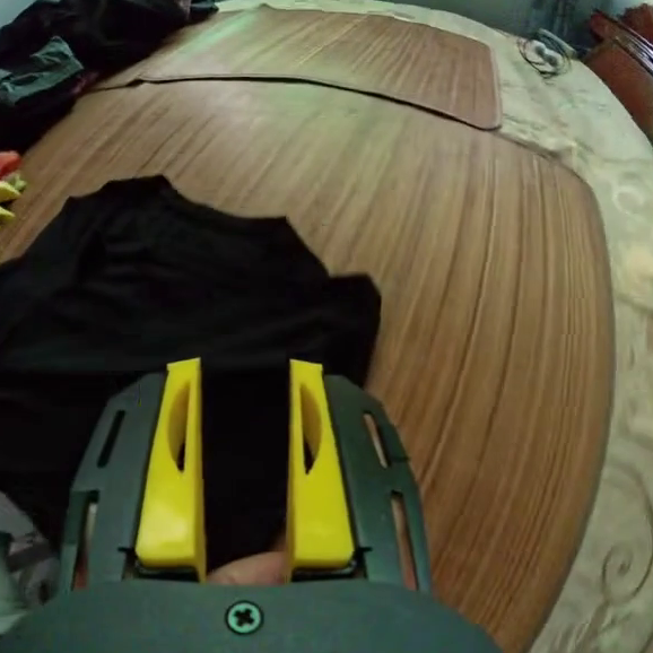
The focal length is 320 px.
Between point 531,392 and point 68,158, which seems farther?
point 68,158

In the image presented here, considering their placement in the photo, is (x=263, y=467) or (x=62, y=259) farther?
(x=62, y=259)

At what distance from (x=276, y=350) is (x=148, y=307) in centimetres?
18.5

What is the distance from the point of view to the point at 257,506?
0.278 meters

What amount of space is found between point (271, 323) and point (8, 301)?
1.574 feet

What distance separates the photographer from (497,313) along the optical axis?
403mm

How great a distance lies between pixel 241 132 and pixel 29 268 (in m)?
0.470

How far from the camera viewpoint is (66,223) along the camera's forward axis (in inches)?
17.37

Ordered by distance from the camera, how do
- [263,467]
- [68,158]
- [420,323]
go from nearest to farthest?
[263,467]
[420,323]
[68,158]

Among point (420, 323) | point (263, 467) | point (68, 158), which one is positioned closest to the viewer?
point (263, 467)

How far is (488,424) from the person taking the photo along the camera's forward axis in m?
0.340

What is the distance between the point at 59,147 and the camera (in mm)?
585

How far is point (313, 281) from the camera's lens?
0.395m

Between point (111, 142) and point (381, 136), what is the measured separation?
58.6cm

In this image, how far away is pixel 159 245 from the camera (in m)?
0.414

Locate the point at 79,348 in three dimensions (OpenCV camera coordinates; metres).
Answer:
(-0.330, 0.019, 0.337)

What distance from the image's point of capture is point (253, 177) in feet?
1.578

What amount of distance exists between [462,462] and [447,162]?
0.485 metres

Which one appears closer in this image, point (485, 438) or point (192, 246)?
point (485, 438)

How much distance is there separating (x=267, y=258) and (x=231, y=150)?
267mm

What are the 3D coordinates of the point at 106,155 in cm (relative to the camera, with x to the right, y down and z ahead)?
(-45.4, -40.5, 53.6)

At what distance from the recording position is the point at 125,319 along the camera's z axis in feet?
1.189

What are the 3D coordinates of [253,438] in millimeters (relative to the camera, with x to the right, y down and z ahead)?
(-74, 117, 307)
